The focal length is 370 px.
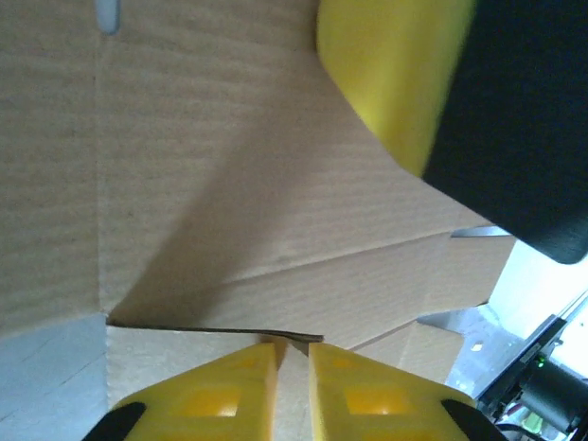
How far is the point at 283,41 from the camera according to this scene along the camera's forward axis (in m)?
0.081

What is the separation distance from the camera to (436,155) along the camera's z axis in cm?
6.3

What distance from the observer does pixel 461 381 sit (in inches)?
12.60

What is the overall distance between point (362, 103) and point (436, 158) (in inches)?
0.71

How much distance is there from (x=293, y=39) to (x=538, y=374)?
499mm

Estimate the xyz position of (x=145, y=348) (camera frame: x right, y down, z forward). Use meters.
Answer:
(-0.037, 0.032, 0.091)

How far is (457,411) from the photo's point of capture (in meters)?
0.060

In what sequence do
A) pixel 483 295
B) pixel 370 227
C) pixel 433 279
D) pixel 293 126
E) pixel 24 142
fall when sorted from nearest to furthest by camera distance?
pixel 24 142 → pixel 293 126 → pixel 370 227 → pixel 433 279 → pixel 483 295

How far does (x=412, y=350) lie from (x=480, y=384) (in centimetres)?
23.1

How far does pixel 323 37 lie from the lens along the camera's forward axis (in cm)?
8.0

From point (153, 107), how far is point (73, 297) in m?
0.042

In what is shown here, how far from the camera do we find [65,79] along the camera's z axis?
6.0cm

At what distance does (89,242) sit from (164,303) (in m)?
0.025

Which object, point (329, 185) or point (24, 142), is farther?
point (329, 185)

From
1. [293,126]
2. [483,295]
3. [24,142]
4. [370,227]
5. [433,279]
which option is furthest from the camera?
[483,295]

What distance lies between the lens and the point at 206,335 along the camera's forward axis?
0.330 ft

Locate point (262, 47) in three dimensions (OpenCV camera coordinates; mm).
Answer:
(-7, -37, 79)

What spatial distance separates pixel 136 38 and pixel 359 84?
0.041m

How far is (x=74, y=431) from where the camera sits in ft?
0.293

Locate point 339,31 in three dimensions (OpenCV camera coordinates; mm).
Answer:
(9, -37, 73)

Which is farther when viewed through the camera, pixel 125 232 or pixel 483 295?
pixel 483 295

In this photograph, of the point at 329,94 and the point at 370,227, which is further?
the point at 370,227

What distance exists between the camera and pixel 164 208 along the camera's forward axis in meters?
0.080
